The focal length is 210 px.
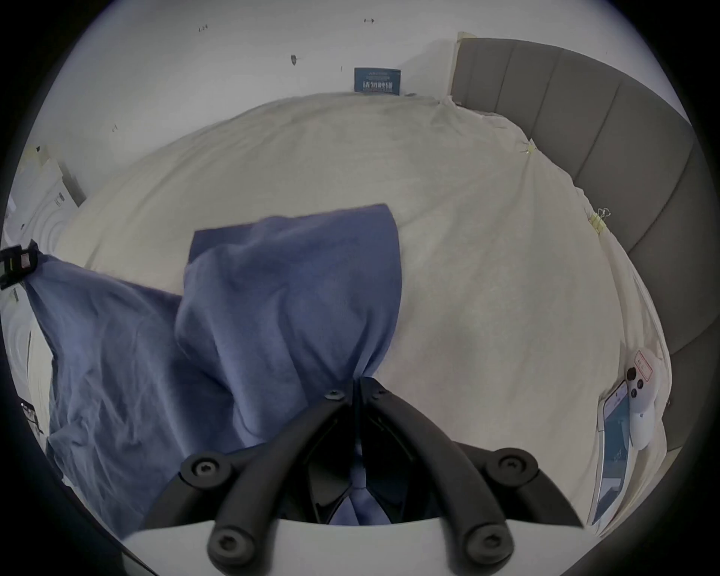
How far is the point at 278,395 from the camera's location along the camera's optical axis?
9.4 centimetres

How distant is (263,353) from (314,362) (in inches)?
1.10

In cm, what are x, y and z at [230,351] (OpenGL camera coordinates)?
(-6.9, -3.4, -9.7)

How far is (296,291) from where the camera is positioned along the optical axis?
127 mm

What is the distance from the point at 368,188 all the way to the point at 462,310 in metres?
0.135

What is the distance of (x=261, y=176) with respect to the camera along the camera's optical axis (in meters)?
0.208

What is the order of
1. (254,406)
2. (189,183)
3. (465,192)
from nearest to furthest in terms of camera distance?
(254,406)
(465,192)
(189,183)

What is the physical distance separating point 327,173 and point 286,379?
197 millimetres

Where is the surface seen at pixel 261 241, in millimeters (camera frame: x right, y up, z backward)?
(-68, 32, -135)

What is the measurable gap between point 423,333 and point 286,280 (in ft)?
0.293

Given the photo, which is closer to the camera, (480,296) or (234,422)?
(234,422)

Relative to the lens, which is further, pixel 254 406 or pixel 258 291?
pixel 258 291

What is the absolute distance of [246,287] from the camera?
120 millimetres

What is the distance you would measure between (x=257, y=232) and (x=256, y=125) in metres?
0.392

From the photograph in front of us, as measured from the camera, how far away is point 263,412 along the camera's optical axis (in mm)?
87

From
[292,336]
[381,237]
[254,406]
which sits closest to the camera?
[254,406]

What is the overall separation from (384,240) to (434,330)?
68mm

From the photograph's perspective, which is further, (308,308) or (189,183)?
(189,183)

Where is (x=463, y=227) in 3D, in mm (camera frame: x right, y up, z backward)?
(82, 49, -153)

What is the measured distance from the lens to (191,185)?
0.216 meters

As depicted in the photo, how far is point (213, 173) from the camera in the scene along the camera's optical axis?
227 mm

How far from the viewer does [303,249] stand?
0.450 ft

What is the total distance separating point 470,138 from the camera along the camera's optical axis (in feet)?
0.865
